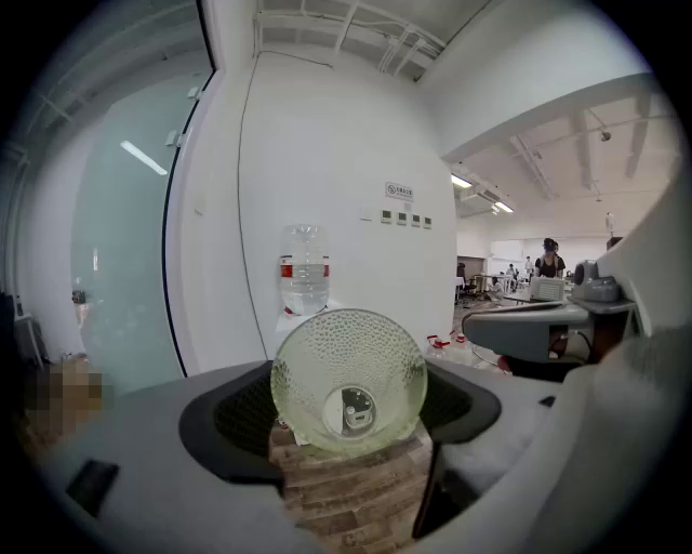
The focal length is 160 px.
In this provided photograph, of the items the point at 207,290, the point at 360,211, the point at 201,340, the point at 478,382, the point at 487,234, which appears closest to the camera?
the point at 478,382

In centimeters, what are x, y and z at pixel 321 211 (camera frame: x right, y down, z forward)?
(-16.1, -41.3, 97.2)

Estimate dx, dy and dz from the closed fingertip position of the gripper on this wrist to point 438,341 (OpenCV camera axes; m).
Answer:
(0.753, 0.482, 1.102)

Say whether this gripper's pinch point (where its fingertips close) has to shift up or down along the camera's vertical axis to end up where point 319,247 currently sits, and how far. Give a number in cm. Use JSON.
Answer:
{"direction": "up", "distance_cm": 19.9}

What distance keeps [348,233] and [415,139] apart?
1.183 m

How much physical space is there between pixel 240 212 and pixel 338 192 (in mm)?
620

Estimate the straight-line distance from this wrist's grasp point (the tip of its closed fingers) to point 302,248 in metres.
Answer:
0.684

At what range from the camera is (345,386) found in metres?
0.094

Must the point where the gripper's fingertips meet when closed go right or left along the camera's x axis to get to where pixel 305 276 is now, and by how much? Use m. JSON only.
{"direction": "left", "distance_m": 0.201}

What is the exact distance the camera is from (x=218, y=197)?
753 millimetres

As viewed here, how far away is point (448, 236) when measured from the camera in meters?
1.357

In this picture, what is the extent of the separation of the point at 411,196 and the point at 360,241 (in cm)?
60.7

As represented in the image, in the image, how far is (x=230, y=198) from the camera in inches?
30.71

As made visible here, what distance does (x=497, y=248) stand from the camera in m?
5.120

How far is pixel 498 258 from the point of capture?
5184mm

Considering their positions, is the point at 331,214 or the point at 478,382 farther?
the point at 331,214

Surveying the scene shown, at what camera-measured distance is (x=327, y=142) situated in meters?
0.933

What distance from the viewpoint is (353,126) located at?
0.981 metres

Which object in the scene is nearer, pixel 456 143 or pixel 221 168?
pixel 221 168

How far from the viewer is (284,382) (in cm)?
8.5

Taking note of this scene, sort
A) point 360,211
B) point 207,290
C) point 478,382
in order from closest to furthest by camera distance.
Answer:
point 478,382
point 207,290
point 360,211

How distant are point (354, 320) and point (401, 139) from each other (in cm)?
167.1

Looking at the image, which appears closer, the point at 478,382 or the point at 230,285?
the point at 478,382

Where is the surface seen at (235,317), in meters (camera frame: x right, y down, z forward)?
(-0.663, 0.238, 0.840)

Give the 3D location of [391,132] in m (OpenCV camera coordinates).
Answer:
(0.378, -1.234, 1.093)

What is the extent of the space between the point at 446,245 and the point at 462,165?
366.6 centimetres

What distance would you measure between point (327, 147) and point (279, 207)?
54.2cm
